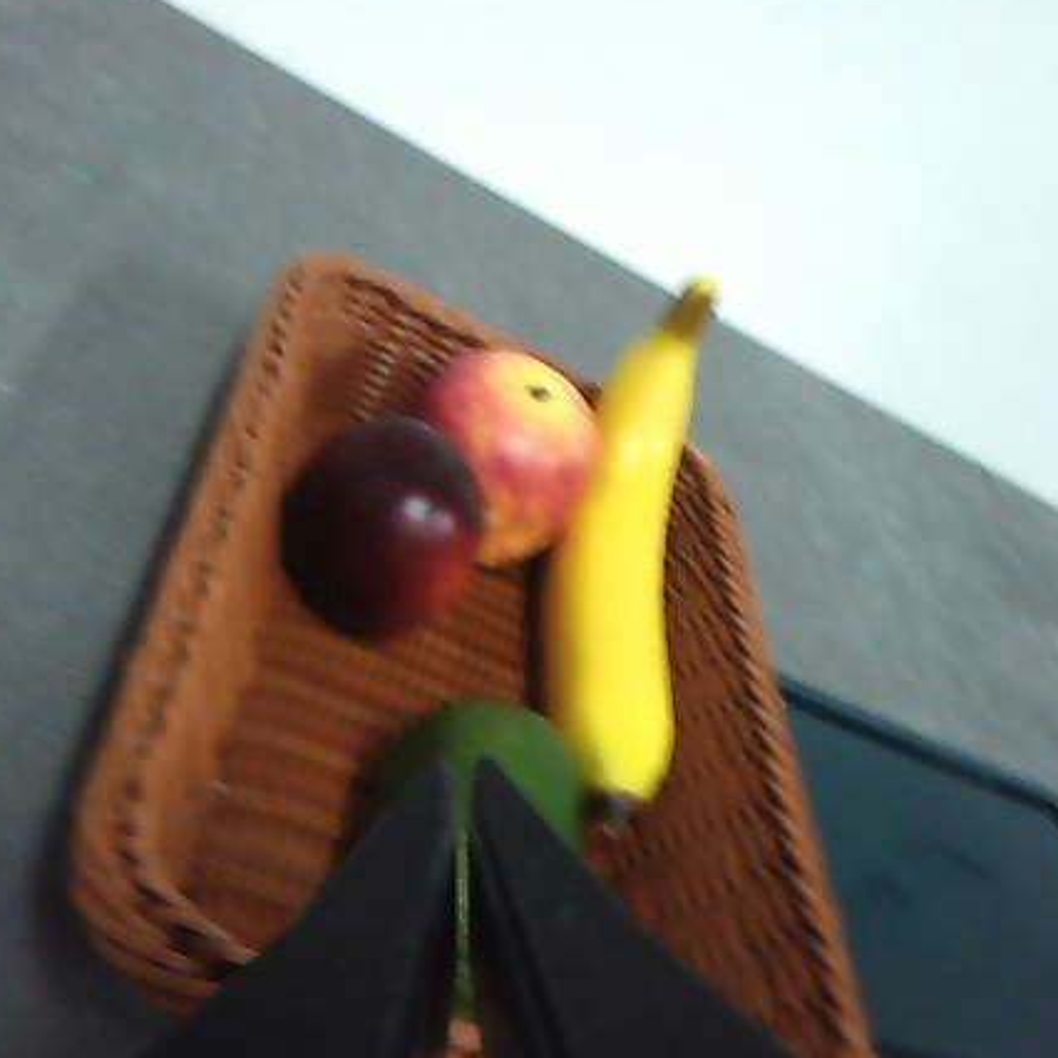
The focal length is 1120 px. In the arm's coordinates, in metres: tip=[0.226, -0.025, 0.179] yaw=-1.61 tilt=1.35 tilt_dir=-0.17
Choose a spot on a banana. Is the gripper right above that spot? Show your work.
Banana: pixel (607, 669)
Going straight down, the gripper lands: below the picture
Error right in the picture ≈ 0.110 m
Error up in the picture ≈ 0.181 m
Picture right, in the arm's axes = (cos(yaw), sin(yaw)) = (cos(-1.61), sin(-1.61)) = (-0.039, -0.999)
Picture up, in the arm's axes = (-sin(yaw), cos(yaw)) = (0.999, -0.039)
Move = error right × picture right + error up × picture up = 0.110 × (-0.039, -0.999) + 0.181 × (0.999, -0.039) = (0.177, -0.117) m
Target = tip + move = (0.226, -0.025) + (0.177, -0.117) = (0.403, -0.142) m
Length of the move = √(0.177² + (-0.117)²) = 0.212 m
Lined up (within 0.02 m)? 0.212 ≥ 0.02, so no
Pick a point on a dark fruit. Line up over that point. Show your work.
Dark fruit: pixel (381, 520)
Going straight down, the gripper lands: below the picture
Error right in the picture ≈ 0.024 m
Error up in the picture ≈ 0.186 m
Picture right, in the arm's axes = (cos(yaw), sin(yaw)) = (cos(-1.61), sin(-1.61)) = (-0.039, -0.999)
Picture up, in the arm's axes = (-sin(yaw), cos(yaw)) = (0.999, -0.039)
Move = error right × picture right + error up × picture up = 0.024 × (-0.039, -0.999) + 0.186 × (0.999, -0.039) = (0.185, -0.031) m
Target = tip + move = (0.226, -0.025) + (0.185, -0.031) = (0.411, -0.056) m
Length of the move = √(0.185² + (-0.031)²) = 0.188 m
Lined up to begin with (within 0.02 m)? 0.188 ≥ 0.02, so no
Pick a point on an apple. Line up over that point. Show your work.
Apple: pixel (520, 420)
Going straight down, the gripper lands: below the picture
Error right in the picture ≈ 0.061 m
Error up in the picture ≈ 0.243 m
Picture right, in the arm's axes = (cos(yaw), sin(yaw)) = (cos(-1.61), sin(-1.61)) = (-0.039, -0.999)
Picture up, in the arm's axes = (-sin(yaw), cos(yaw)) = (0.999, -0.039)
Move = error right × picture right + error up × picture up = 0.061 × (-0.039, -0.999) + 0.243 × (0.999, -0.039) = (0.240, -0.070) m
Target = tip + move = (0.226, -0.025) + (0.240, -0.070) = (0.466, -0.095) m
Length of the move = √(0.240² + (-0.070)²) = 0.250 m
Lined up to begin with (within 0.02 m)? 0.250 ≥ 0.02, so no
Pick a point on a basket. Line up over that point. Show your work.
Basket: pixel (249, 718)
Going straight down, the gripper lands: below the picture
Error right in the picture ≈ 0.011 m
Error up in the picture ≈ 0.146 m
Picture right, in the arm's axes = (cos(yaw), sin(yaw)) = (cos(-1.61), sin(-1.61)) = (-0.039, -0.999)
Picture up, in the arm's axes = (-sin(yaw), cos(yaw)) = (0.999, -0.039)
Move = error right × picture right + error up × picture up = 0.011 × (-0.039, -0.999) + 0.146 × (0.999, -0.039) = (0.145, -0.017) m
Target = tip + move = (0.226, -0.025) + (0.145, -0.017) = (0.371, -0.042) m
Length of the move = √(0.145² + (-0.017)²) = 0.146 m
Lined up to begin with (within 0.02 m)? 0.146 ≥ 0.02, so no
